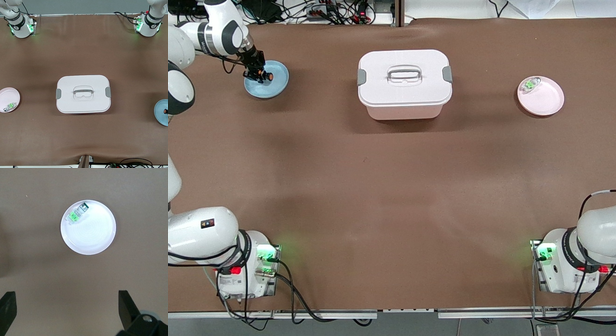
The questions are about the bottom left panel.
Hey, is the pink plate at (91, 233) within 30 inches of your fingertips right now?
Yes
